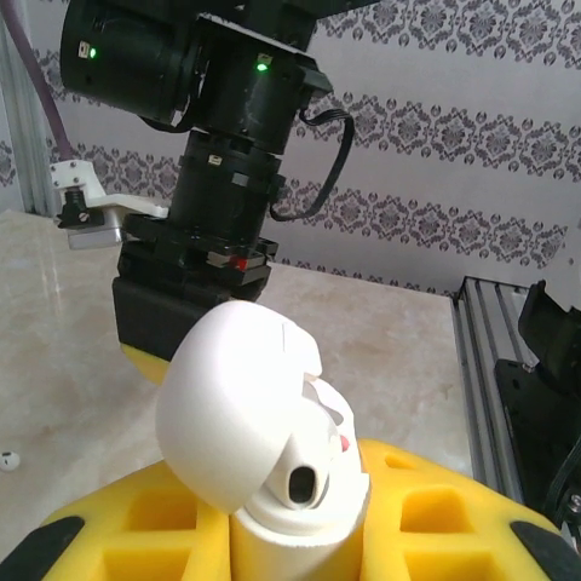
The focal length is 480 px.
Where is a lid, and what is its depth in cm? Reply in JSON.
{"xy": [231, 390], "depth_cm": 6.1}
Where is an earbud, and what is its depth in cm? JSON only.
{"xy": [7, 460], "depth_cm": 35.8}
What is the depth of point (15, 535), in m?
0.32
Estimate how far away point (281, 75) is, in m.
0.25
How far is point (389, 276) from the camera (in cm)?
75.9
